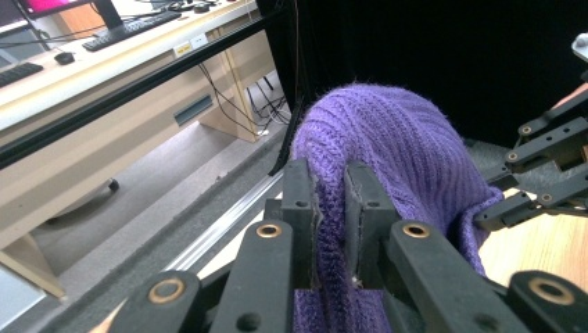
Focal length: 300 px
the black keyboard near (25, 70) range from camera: 1141 millimetres
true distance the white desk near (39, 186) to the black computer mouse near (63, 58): 499 millimetres
